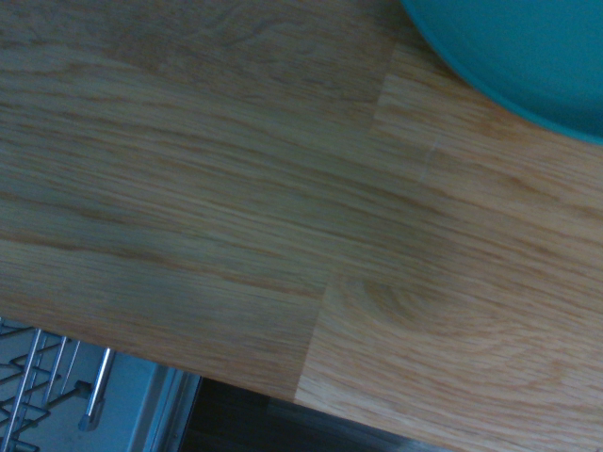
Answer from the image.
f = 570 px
Q: How far into the scene is the surface at <332, 119>, counting from the camera in cm? Just the number.
A: 24.4
Q: Camera distance of the surface at <562, 290> in cm? Just the number.
A: 24.2
Q: Camera distance of the surface at <262, 119> in cm? Just the number.
A: 24.5
Q: In the actual world, the surface at <140, 282> is how far from the surface at <262, 119> in cm? Just the number.
A: 8.6
Q: I want to know how far the surface at <326, 181> is from the camera. Answer in cm. Just the number.
A: 24.4
Q: How far does the surface at <584, 294> lie from the point of view of this shot in cm? Just the number.
A: 24.2
Q: Tell me how far into the scene the surface at <140, 282> sits, measured from the camera. Answer in cm. Just the number.
A: 24.3
